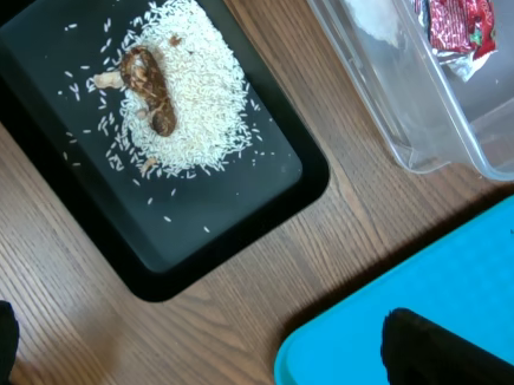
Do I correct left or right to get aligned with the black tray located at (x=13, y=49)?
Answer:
left
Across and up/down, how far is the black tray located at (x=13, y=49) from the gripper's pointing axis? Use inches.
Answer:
left by 6.1 / up by 1.5
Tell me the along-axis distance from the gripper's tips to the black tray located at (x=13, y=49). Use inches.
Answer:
10.2
